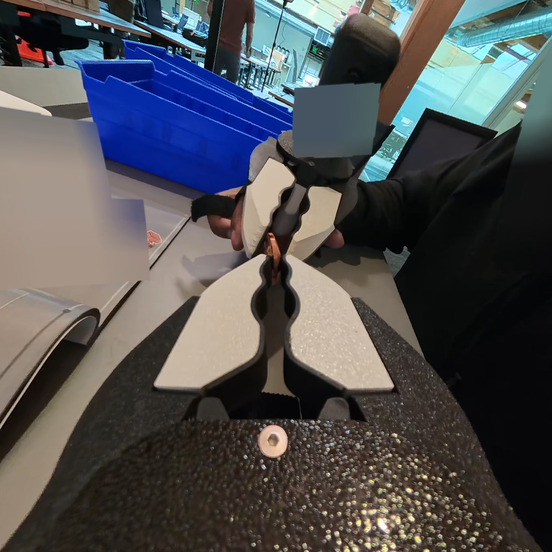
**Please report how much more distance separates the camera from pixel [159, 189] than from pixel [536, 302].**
12.5 cm

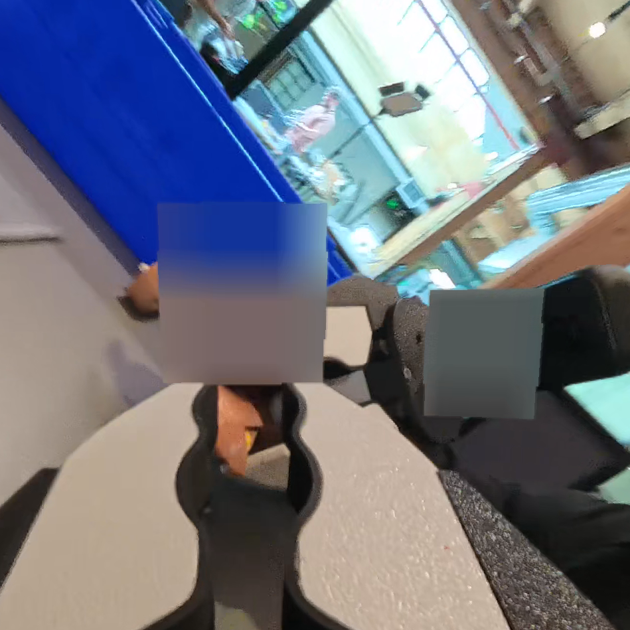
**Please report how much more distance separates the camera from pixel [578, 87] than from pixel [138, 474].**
568.1 cm

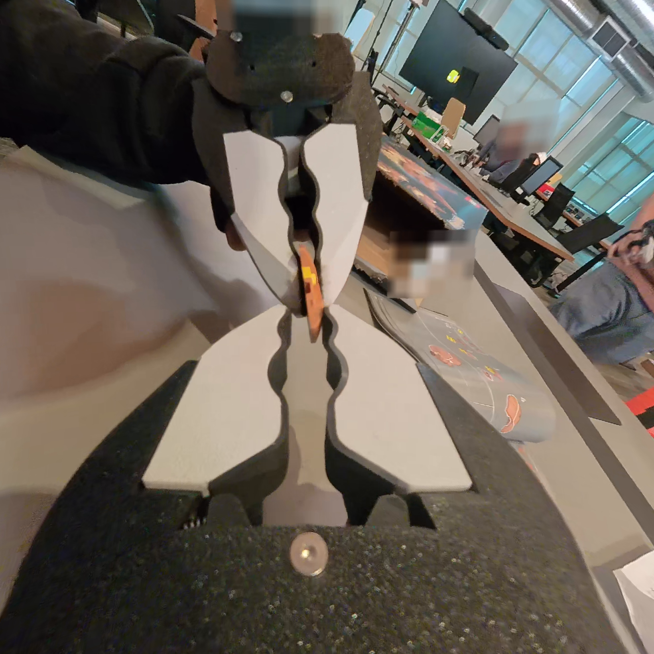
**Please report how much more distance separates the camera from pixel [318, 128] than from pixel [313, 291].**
3.0 cm

